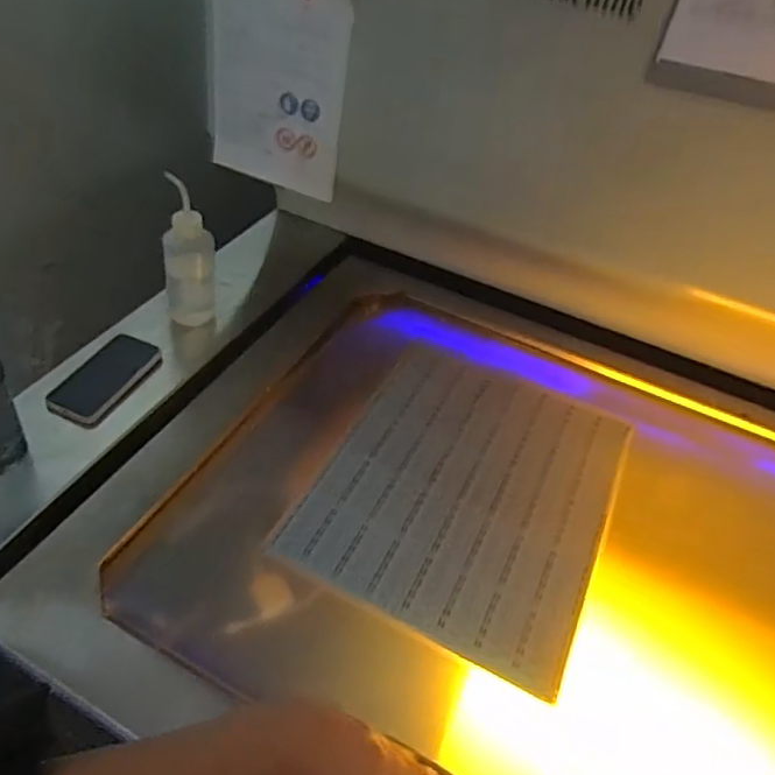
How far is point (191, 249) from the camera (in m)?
0.917
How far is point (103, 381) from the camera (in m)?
0.881
